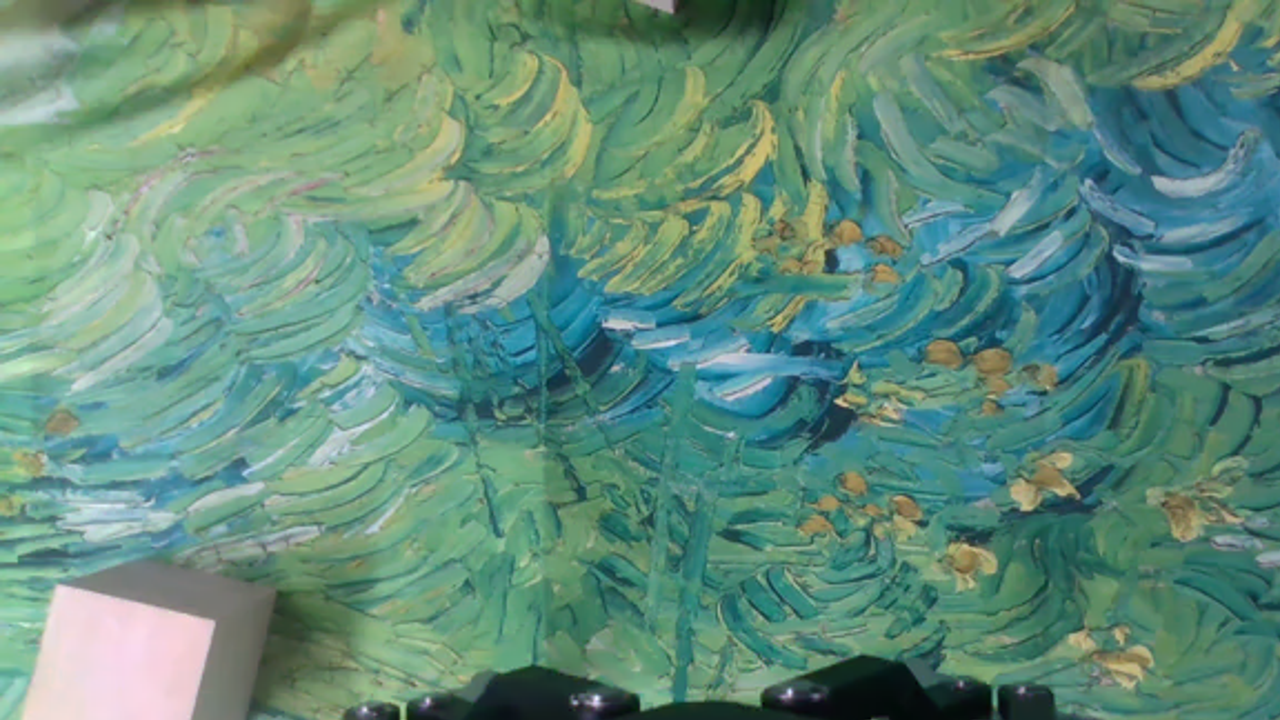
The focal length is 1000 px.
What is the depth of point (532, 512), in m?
0.417
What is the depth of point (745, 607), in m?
0.419
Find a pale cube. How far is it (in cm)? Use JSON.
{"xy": [136, 665], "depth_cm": 35.6}
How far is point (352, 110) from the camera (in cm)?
41.5
